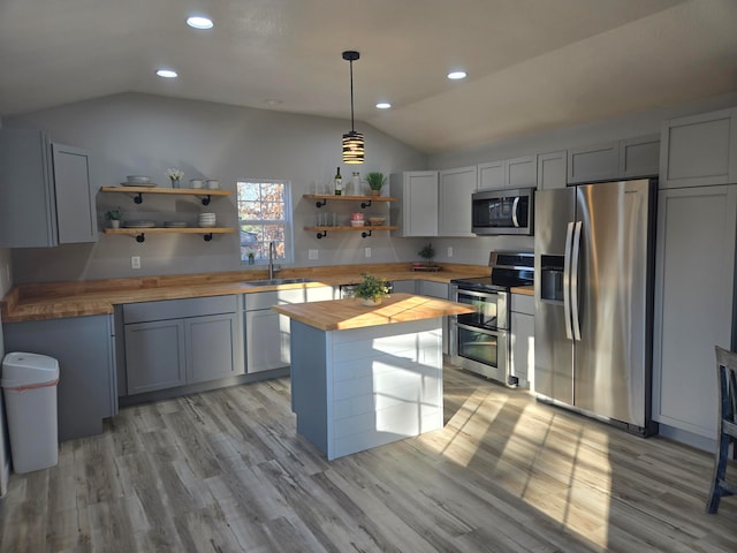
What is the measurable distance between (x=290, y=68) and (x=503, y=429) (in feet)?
10.1

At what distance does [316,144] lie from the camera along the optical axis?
555 centimetres

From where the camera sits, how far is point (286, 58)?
3600 millimetres

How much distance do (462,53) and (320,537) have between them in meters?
3.12

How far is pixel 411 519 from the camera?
2520 millimetres

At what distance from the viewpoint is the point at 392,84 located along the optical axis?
170 inches

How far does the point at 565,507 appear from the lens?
260 centimetres

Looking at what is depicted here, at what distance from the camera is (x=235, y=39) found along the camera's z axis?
321 centimetres

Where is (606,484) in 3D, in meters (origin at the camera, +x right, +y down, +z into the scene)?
(1.32, 1.16, 2.83)

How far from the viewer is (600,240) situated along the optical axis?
3.54 meters

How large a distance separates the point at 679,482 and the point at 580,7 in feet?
8.79

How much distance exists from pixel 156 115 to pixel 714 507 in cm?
498

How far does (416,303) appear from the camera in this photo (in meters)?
3.53

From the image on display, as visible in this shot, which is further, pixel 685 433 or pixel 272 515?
pixel 685 433

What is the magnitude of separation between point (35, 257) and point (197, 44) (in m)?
2.31

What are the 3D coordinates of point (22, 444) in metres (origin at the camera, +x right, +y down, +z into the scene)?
(-2.08, 1.01, 3.05)

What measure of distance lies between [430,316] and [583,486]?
50.4 inches

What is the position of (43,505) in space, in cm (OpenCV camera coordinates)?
(-172, 121, 269)

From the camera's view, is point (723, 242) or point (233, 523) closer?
point (233, 523)

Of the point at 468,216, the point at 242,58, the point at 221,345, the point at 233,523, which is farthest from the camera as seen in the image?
the point at 468,216

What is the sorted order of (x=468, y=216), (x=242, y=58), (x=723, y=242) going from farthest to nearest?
(x=468, y=216) → (x=242, y=58) → (x=723, y=242)

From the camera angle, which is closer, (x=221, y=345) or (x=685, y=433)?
(x=685, y=433)

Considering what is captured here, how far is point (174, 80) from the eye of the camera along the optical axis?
13.6ft
